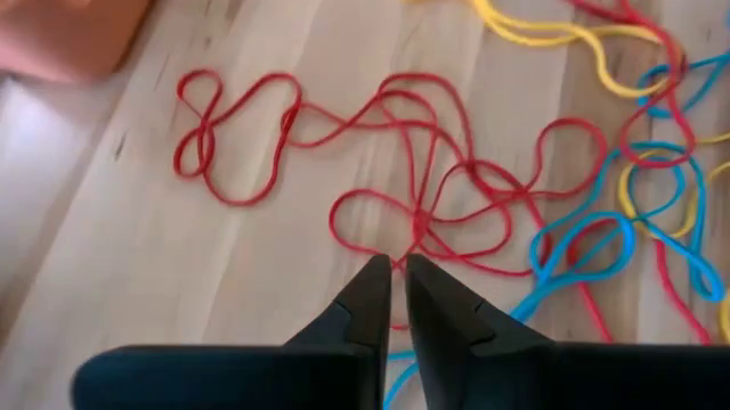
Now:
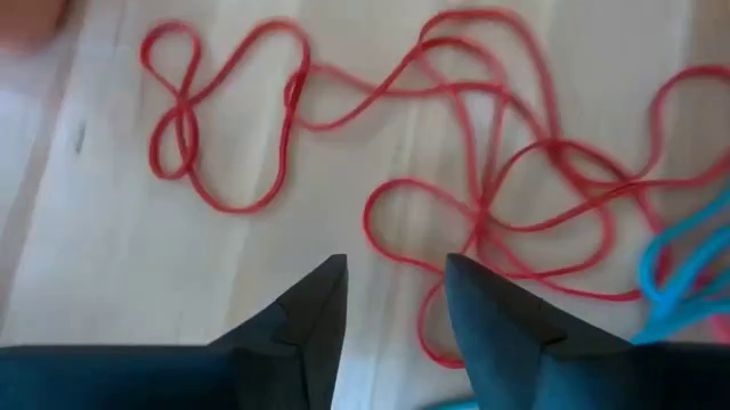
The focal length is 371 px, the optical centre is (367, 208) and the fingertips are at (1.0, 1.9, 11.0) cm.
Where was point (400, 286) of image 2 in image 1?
[356, 270]
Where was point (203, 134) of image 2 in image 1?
[218, 147]
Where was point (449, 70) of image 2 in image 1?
[399, 111]
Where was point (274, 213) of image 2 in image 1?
[265, 207]
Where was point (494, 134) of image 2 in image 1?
[429, 157]
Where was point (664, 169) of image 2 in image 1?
[546, 184]
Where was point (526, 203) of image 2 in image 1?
[451, 204]
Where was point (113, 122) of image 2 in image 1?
[148, 136]
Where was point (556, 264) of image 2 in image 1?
[473, 248]
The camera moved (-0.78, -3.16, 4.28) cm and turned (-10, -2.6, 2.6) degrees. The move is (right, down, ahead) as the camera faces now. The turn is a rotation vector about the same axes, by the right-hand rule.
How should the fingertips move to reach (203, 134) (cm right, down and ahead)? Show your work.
Same point in image 1: (218, 147)
Lens distortion: small
Without the rotation = (218, 147) rotated by (10, 2.6, -2.6) degrees = (227, 86)
Parallax in y = 86 − 134 = -48 px
Pixels from centre = 86 − 208 = -122 px
Depth = (focal length × move down − pixels from centre × move ahead) ÷ parallax = (371 × (-3.16) − (-122) × 4.28) ÷ (-48) = (-1172.36 − (-522.16)) ÷ (-48) = -650.2 ÷ (-48) = 13.5 cm
Right of the camera = (x − centre x) × depth ÷ focal length = (203 − 367) × 13.5 ÷ 371 = -6.0 cm
Down from the camera = (y − centre y) × depth ÷ focal length = (134 − 208) × 13.5 ÷ 371 = -2.7 cm
From the fingertips = (right, down, depth) − fingertips = (-6.0, -2.7, 13.5) − (1.0, 1.9, 11.0) = (-7.0, -4.6, 2.5) cm
Is that point where the fingertips would close? no
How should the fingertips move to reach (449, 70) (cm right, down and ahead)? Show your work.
Same point in image 1: (399, 111)
Lens distortion: small
Without the rotation = (399, 111) rotated by (10, 2.6, -2.6) degrees = (412, 35)
Parallax in x = 412 − 449 = -37 px
Pixels from centre = 412 − 367 = 45 px
Depth = (focal length × move right − pixels from centre × move ahead) ÷ parallax = (371 × (-0.78) − 45 × 4.28) ÷ (-37) = (-289.38 − 192.6) ÷ (-37) = -481.98 ÷ (-37) = 13.0 cm
Right of the camera = (x − centre x) × depth ÷ focal length = (449 − 367) × 13.0 ÷ 371 = 2.9 cm
Down from the camera = (y − centre y) × depth ÷ focal length = (70 − 208) × 13.0 ÷ 371 = -4.8 cm
From the fingertips = (right, down, depth) − fingertips = (2.9, -4.8, 13.0) − (1.0, 1.9, 11.0) = (1.9, -6.7, 2.0) cm
Is that point where the fingertips would close? no
